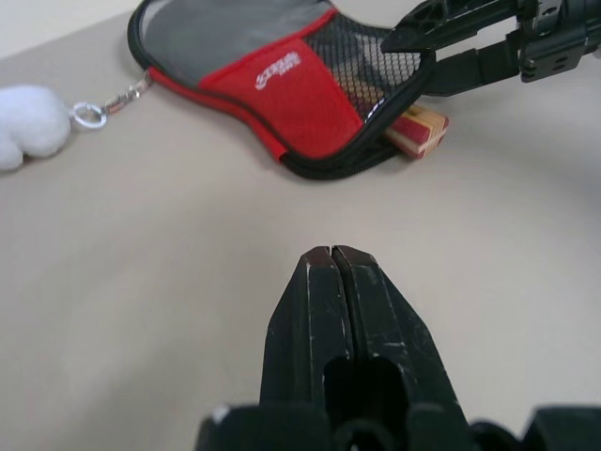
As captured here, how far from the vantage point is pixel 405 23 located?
202mm

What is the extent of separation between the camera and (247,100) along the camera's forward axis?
240 mm

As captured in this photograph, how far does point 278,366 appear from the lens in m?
0.06

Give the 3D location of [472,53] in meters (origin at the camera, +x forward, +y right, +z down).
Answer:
(0.231, 0.109, -0.110)

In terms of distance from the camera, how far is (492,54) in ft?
0.73

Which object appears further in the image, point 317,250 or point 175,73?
point 175,73

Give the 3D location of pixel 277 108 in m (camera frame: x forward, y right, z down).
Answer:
(0.232, -0.014, -0.074)

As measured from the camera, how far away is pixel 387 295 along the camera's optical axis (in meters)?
0.07

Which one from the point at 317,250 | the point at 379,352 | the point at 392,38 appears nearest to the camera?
the point at 379,352

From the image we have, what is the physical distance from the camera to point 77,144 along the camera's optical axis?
24.5 cm

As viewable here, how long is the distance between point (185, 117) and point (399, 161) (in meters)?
0.15

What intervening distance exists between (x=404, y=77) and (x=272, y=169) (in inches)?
3.73

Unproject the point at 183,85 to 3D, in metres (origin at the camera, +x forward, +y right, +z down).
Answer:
(0.260, -0.083, -0.100)

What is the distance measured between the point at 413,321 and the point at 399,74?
18.3cm

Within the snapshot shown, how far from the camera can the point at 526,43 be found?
203 mm

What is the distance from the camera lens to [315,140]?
0.719ft

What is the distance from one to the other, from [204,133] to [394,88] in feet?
0.43

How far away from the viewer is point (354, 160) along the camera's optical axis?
0.22 meters

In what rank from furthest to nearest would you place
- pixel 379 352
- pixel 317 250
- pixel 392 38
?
pixel 392 38 > pixel 317 250 > pixel 379 352

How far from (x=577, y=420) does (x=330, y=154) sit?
0.18 metres

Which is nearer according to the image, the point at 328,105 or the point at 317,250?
the point at 317,250

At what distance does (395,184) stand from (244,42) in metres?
0.16

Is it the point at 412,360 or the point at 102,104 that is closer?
the point at 412,360
